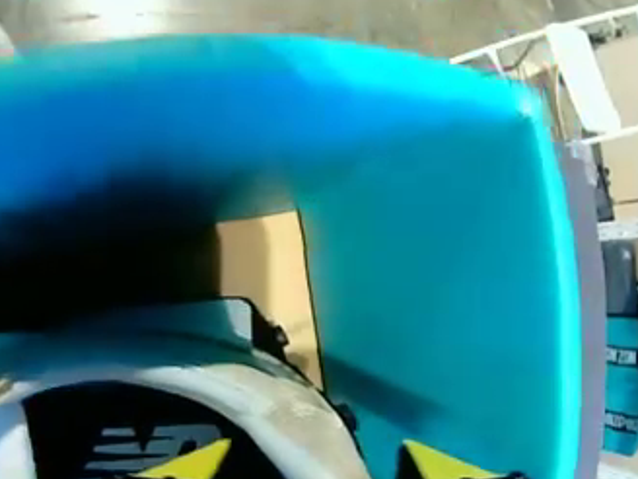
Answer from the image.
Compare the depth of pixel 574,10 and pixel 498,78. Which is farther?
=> pixel 574,10
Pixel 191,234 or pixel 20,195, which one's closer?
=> pixel 20,195
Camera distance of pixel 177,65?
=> 52 mm
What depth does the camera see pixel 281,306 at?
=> 191 mm
